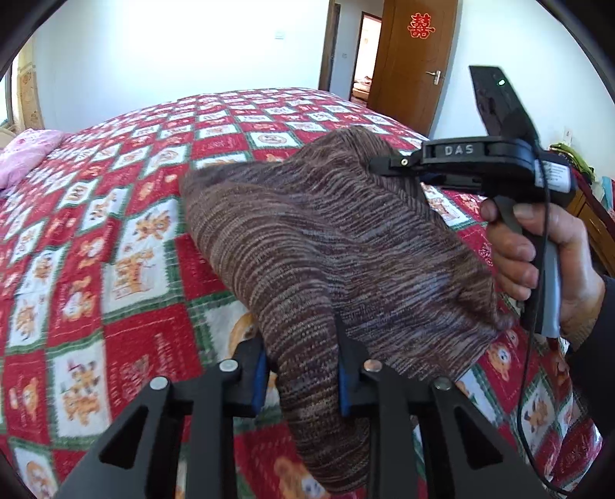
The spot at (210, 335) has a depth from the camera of 14 cm.
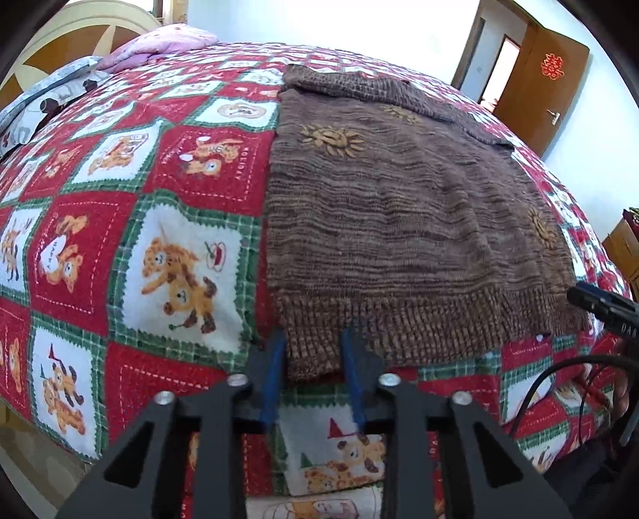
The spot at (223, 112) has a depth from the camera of 19 cm.
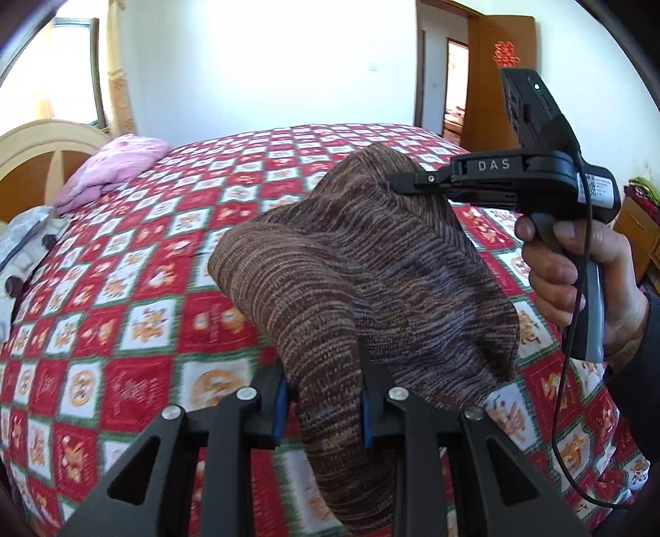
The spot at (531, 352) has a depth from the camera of 20 cm.
